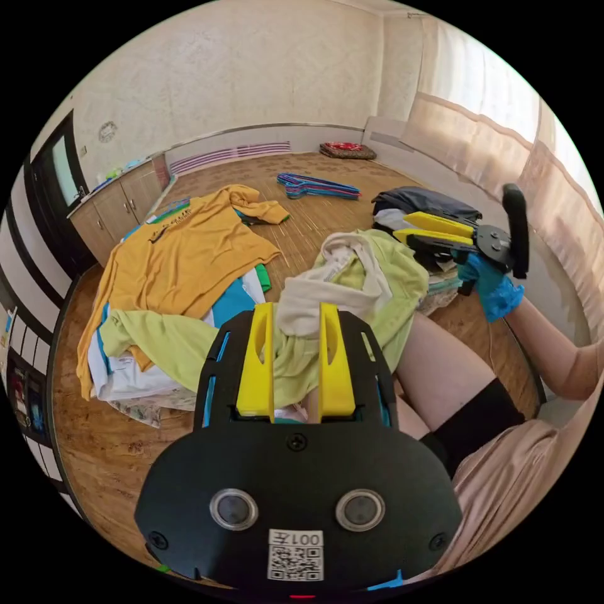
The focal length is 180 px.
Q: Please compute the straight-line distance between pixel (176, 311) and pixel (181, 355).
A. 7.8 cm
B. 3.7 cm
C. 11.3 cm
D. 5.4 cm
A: C
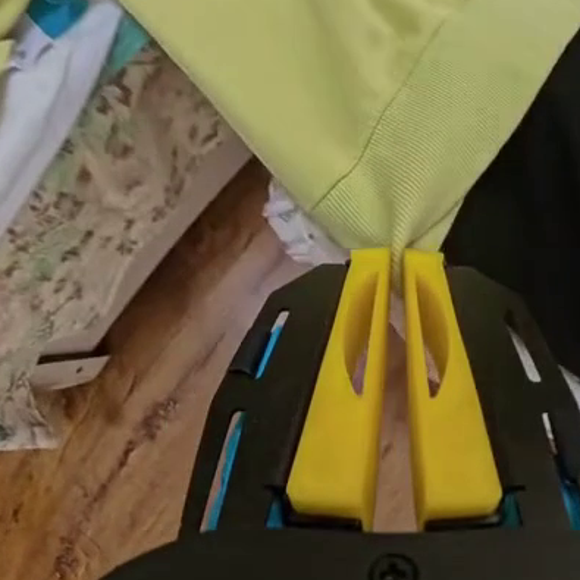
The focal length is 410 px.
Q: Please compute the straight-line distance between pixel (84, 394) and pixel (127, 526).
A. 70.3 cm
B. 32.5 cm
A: B
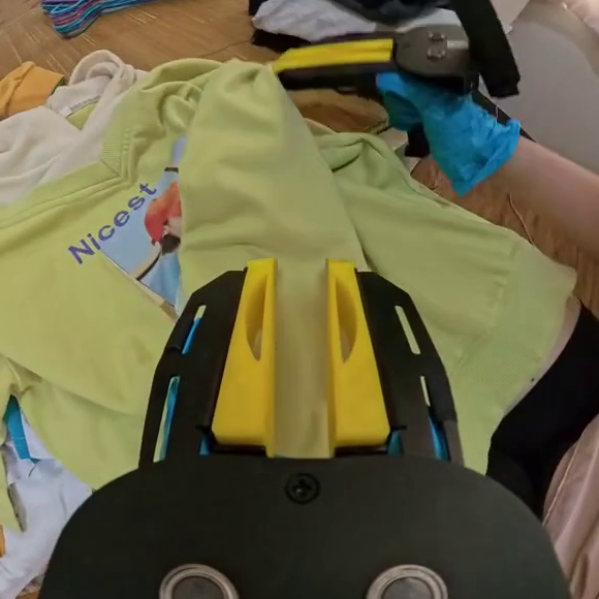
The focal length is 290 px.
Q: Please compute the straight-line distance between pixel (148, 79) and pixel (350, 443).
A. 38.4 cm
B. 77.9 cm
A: A
